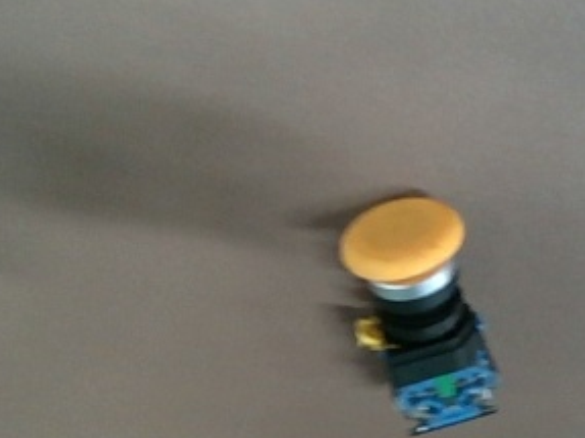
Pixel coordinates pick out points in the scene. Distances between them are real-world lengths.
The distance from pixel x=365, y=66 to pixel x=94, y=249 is 10 centimeters.
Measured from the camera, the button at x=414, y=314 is 25 centimeters away.
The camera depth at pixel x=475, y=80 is 24 centimeters.
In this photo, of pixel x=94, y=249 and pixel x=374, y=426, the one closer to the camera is pixel x=94, y=249.
